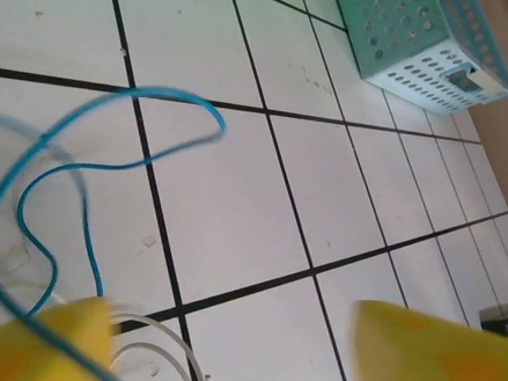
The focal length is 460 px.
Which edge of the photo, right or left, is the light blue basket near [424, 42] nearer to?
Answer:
right
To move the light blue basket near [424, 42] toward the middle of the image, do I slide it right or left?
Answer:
left
